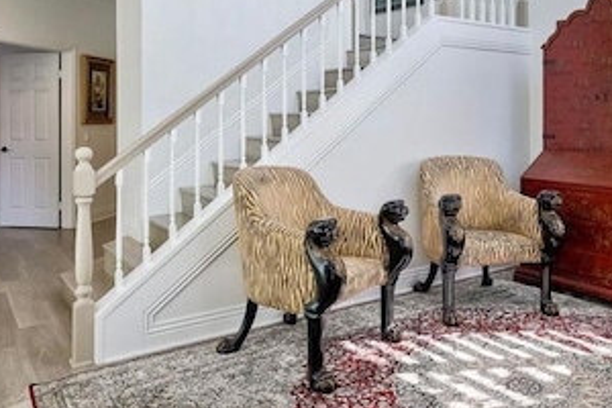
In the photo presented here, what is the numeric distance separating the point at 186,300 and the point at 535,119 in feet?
9.80

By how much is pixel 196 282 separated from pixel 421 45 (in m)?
2.12

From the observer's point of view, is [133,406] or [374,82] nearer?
[133,406]

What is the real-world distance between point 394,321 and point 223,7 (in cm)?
259

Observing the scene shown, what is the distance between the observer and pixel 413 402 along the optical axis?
2492mm

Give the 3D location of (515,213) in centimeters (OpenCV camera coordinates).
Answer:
(136, 5, 362)

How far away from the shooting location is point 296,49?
457 centimetres

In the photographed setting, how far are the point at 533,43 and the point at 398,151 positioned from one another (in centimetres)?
163

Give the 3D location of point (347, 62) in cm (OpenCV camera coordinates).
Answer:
(37, -123, 478)

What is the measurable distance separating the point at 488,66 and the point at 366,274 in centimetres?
220

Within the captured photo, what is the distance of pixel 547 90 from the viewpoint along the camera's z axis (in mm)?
3989

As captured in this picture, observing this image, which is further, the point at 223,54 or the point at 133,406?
the point at 223,54

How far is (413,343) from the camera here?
3.11 meters

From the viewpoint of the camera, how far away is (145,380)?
112 inches

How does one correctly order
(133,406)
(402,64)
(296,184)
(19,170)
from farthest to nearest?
(19,170), (402,64), (296,184), (133,406)

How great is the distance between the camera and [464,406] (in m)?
2.43

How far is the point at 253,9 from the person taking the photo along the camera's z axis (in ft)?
14.4

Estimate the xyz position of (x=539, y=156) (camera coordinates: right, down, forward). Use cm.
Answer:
(174, -36, 409)

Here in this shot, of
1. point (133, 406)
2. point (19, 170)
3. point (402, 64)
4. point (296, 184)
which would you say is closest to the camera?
point (133, 406)

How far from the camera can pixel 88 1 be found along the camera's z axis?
671 centimetres

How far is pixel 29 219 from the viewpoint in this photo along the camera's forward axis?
278 inches

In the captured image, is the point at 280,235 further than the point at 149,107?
No

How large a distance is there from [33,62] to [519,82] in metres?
5.46
